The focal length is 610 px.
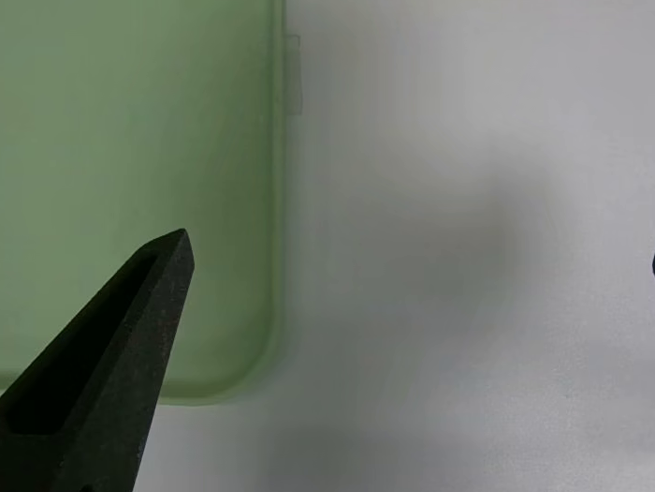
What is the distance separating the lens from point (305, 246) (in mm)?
233

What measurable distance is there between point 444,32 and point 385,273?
9.1 centimetres

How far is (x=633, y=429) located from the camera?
20.2cm

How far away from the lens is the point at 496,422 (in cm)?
21.3

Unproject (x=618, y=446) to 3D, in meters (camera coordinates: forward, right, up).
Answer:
(0.202, 0.102, -0.070)

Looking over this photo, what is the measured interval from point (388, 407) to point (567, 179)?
10.5 cm

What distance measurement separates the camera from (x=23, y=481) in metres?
0.067

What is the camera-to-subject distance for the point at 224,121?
0.241 m

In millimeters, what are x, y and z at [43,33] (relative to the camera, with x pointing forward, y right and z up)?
(261, -116, 87)

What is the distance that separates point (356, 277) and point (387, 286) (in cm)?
1.2

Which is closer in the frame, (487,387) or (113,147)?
(487,387)

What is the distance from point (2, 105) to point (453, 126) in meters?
0.186

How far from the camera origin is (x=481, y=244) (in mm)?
218

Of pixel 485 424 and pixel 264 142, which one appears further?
pixel 264 142

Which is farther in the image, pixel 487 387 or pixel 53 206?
pixel 53 206

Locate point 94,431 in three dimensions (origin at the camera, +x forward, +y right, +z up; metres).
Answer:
(0.078, -0.029, -0.024)

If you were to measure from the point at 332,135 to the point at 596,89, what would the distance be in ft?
0.317

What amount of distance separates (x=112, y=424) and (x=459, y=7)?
197 millimetres

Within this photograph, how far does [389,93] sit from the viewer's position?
22.9cm

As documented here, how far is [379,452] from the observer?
22.2 cm

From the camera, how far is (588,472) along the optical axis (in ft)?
0.670
